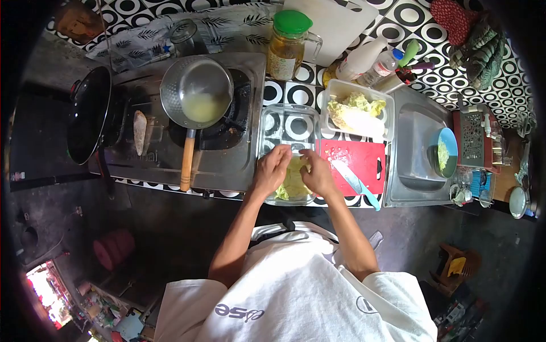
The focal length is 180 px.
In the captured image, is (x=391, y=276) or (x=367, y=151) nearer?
(x=391, y=276)

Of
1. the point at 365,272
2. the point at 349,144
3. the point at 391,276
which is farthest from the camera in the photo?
the point at 349,144

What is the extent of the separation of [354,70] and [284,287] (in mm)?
564

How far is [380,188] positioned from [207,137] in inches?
23.32

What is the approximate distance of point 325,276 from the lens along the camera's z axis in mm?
282

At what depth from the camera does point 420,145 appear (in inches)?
20.30

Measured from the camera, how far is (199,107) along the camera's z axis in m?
0.389

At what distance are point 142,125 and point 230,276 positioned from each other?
0.451 metres

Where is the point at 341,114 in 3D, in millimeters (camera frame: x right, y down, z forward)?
(170, -144, 400)

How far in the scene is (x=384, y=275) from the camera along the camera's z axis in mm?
268

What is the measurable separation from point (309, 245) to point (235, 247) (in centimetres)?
16.6

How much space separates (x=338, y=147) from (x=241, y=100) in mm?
332

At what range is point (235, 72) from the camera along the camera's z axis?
390mm

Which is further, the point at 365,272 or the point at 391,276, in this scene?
the point at 365,272

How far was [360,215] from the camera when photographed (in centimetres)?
141.7

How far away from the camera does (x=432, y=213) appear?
4.717 feet

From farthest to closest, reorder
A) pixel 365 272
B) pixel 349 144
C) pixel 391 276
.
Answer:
1. pixel 349 144
2. pixel 365 272
3. pixel 391 276

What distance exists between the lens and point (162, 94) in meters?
0.305

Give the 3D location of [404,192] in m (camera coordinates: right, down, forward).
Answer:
(0.532, 0.085, 0.567)

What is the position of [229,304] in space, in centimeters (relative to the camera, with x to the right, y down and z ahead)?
(-6.7, 20.4, 20.6)

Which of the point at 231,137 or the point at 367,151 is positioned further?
the point at 367,151

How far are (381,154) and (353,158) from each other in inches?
5.06

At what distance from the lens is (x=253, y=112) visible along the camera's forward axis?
410mm
